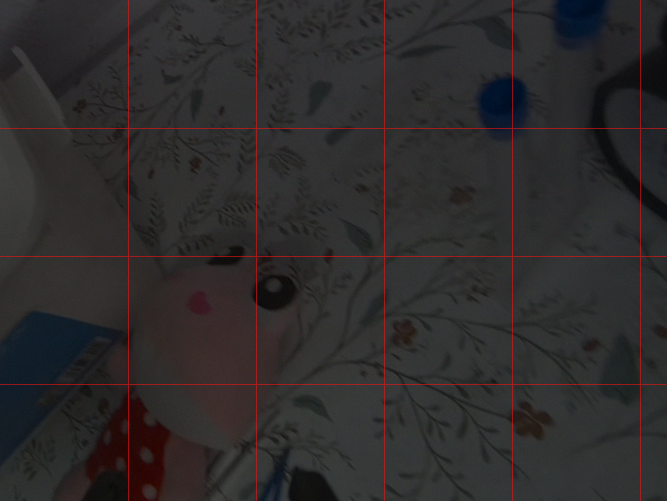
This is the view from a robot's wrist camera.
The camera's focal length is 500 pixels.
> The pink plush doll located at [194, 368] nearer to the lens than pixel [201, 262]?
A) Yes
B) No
A
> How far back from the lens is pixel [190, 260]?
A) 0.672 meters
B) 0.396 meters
B
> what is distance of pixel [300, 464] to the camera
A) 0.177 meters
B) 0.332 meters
B
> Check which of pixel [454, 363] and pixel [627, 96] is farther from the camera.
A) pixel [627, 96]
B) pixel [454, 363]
B
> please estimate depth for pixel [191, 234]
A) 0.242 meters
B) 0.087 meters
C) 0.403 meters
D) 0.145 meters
C
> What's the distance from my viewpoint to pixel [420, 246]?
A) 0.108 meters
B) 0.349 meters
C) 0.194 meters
B
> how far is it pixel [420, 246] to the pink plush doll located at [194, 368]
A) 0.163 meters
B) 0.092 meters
A
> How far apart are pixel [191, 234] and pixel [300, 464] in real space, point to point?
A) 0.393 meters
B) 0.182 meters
B
